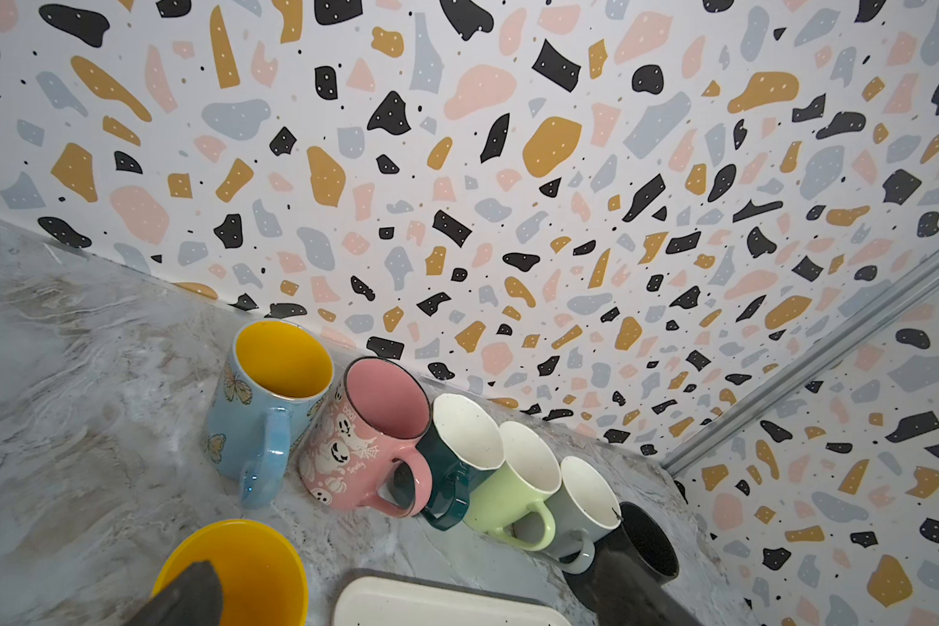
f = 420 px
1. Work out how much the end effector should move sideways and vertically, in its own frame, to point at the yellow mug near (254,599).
left 0.101 meters and down 0.175 meters
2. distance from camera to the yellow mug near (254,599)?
approx. 0.276 meters
